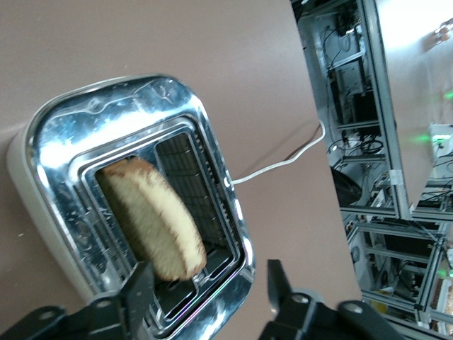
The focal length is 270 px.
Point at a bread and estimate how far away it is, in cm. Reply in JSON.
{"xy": [152, 219], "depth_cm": 19.4}
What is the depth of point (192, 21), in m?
0.470
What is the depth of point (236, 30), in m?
0.541
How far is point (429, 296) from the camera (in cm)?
158.5
